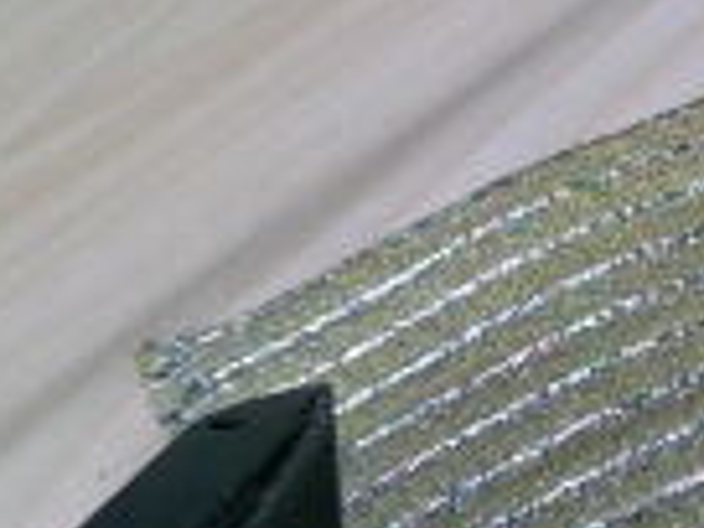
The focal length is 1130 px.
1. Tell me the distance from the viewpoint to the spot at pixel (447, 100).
From where the picture was taken, the spot at pixel (447, 100) is about 22.5 centimetres away.
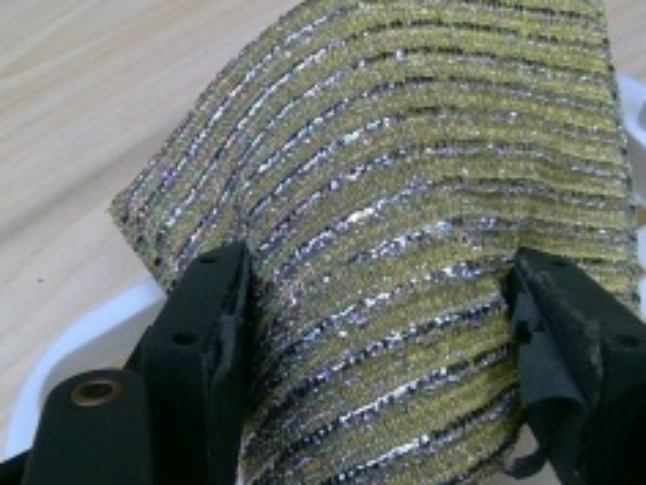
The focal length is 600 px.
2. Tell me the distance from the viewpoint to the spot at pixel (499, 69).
From where the picture was taken, the spot at pixel (499, 69) is about 10.4 centimetres away.
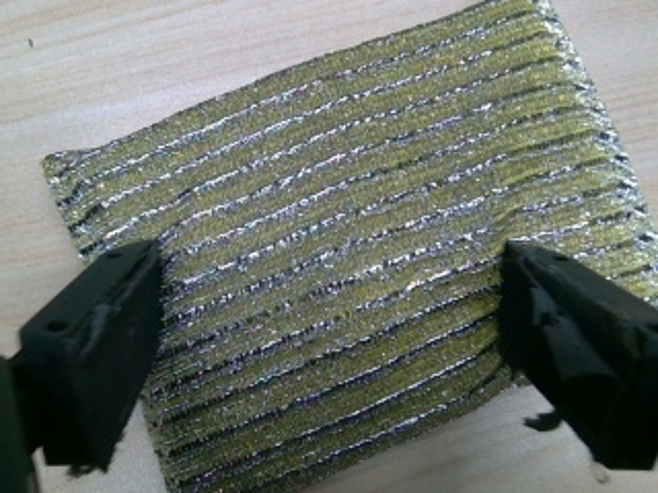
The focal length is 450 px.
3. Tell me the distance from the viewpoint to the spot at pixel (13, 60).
From where the picture was taken, the spot at pixel (13, 60) is about 11.4 centimetres away.
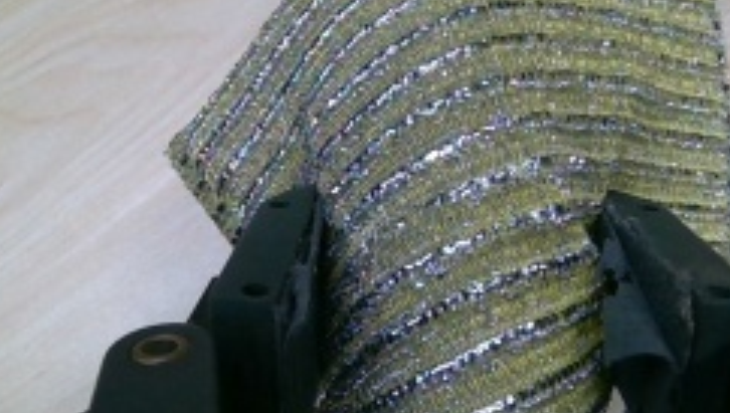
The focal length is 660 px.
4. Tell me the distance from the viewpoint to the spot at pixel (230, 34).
From where the picture was taken, the spot at pixel (230, 34) is about 19.9 centimetres away.
